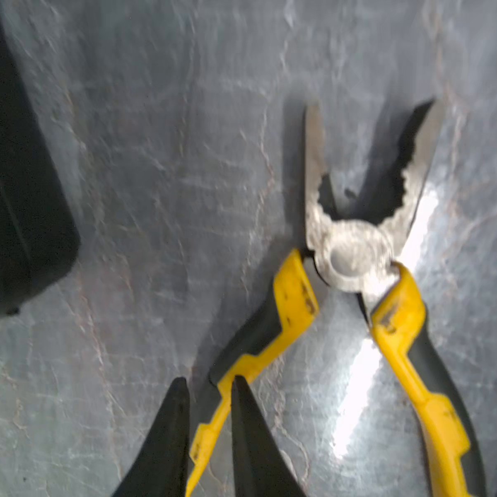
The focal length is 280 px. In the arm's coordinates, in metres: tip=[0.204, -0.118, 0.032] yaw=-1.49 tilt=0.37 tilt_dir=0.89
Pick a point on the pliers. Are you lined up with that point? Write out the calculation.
Pliers: at (354, 254)
Going straight down, the gripper lands at: (219, 380)
Gap right in the picture ≈ 0.041 m
Gap up in the picture ≈ 0.048 m
Picture right, in the arm's axes = (cos(yaw), sin(yaw)) = (cos(-1.49), sin(-1.49)) = (0.081, -0.997)
Picture up, in the arm's axes = (-sin(yaw), cos(yaw)) = (0.997, 0.081)
Move = gap right × picture right + gap up × picture up = 0.041 × (0.081, -0.997) + 0.048 × (0.997, 0.081) = (0.051, -0.037) m
Goal = tip + move = (0.204, -0.118) + (0.051, -0.037) = (0.255, -0.155) m
Length of the move = √(0.051² + (-0.037)²) = 0.063 m
Lined up (within 0.02 m)? 0.063 ≥ 0.02, so no
